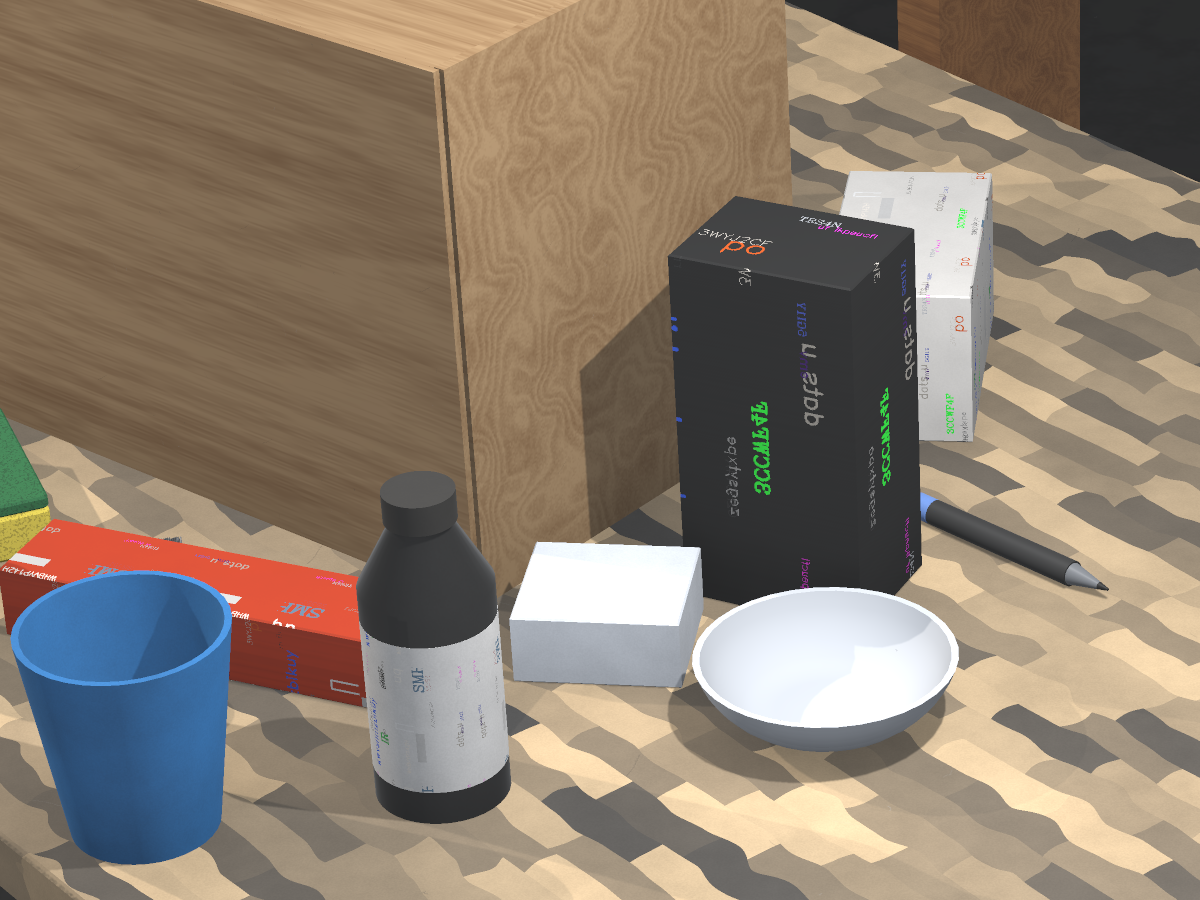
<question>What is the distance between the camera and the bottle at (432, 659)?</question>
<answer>about 1.71 m</answer>
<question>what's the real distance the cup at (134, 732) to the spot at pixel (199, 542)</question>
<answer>about 0.27 m</answer>
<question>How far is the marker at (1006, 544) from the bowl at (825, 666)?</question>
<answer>about 0.12 m</answer>
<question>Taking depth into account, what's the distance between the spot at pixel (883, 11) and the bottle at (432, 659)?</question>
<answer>about 3.12 m</answer>
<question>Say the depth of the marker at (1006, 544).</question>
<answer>about 1.90 m</answer>
